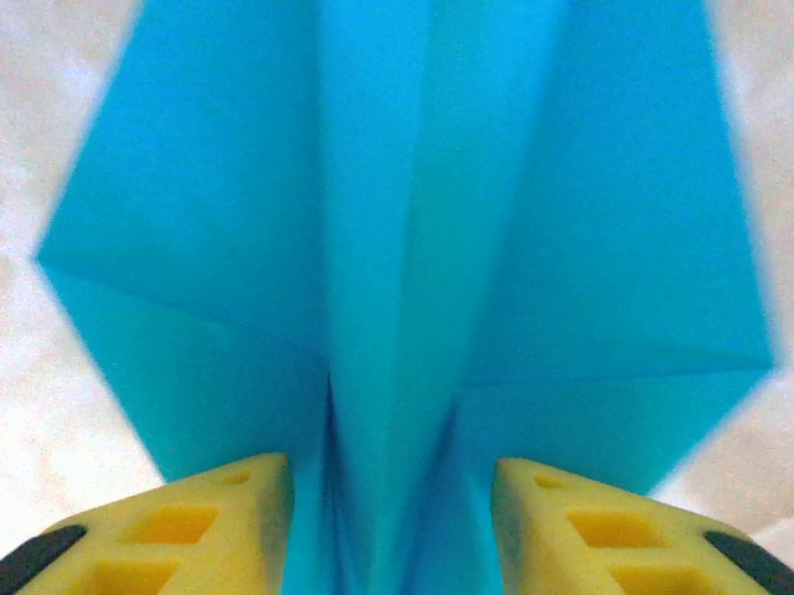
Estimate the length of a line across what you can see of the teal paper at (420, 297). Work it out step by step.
True size ≈ 14.2 cm
Edges: (61, 297), (759, 297)
Size in pixels = 759 − 61 = 698 px
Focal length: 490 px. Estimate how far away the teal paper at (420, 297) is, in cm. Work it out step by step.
Depth = focal length × true size ÷ size in pixels = 490 × 14.2 ÷ 698 = 10.0 cm
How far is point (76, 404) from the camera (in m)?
0.108
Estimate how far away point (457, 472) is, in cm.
9.5
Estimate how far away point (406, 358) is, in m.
0.097
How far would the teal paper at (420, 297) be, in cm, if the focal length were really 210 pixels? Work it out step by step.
Depth = focal length × true size ÷ size in pixels = 210 × 14.2 ÷ 698 = 4.3 cm
